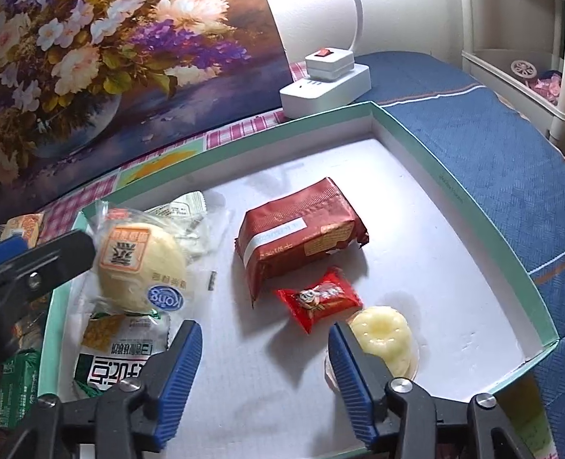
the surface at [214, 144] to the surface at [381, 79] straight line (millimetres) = 229
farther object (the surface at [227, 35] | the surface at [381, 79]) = surface at [381, 79]
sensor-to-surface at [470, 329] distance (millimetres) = 133
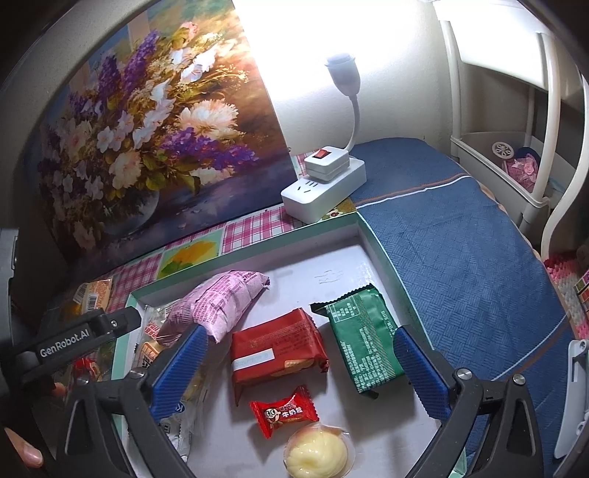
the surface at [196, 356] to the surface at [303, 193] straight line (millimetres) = 205
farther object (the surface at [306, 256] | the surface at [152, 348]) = surface at [306, 256]
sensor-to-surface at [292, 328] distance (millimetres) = 152
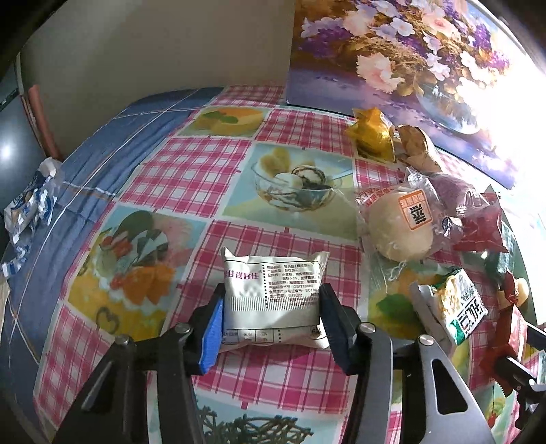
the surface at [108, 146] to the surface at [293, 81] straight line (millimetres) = 351
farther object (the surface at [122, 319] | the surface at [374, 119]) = surface at [374, 119]
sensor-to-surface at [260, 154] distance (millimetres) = 225
